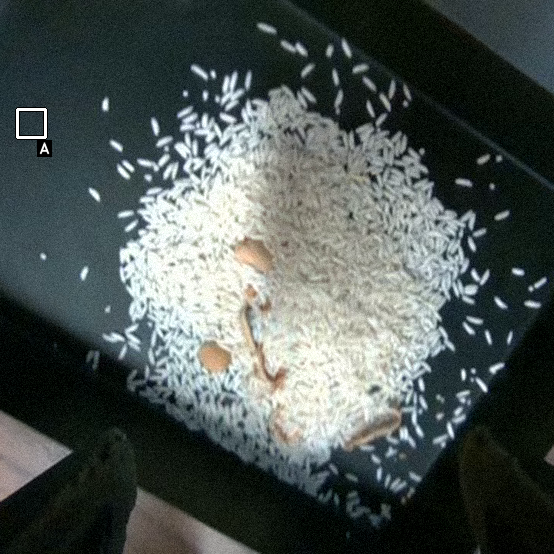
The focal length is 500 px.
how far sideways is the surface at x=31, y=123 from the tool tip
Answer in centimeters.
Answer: left: 10.1 centimeters
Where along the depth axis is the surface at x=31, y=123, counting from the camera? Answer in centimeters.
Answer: around 19.2 centimeters
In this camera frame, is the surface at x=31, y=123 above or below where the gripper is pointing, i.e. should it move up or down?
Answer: up
